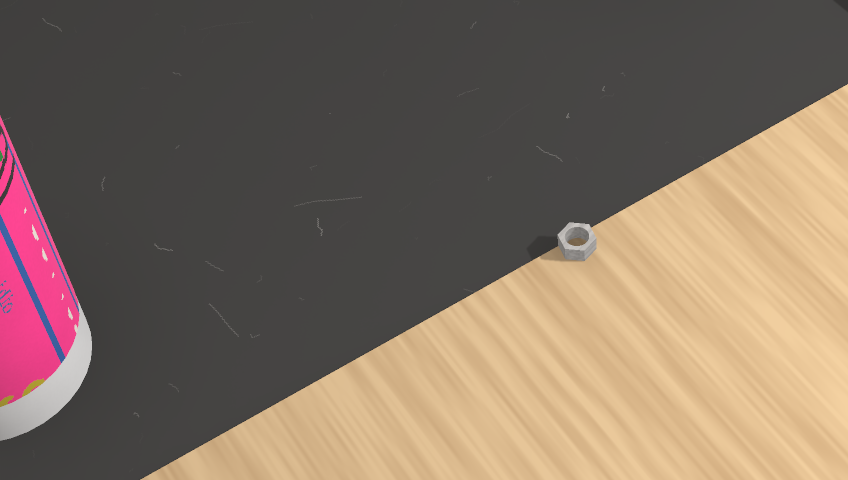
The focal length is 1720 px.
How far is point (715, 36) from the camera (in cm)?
53.8
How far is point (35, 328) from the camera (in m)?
0.448
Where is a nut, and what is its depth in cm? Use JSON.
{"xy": [577, 233], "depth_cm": 49.0}
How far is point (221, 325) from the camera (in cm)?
48.7
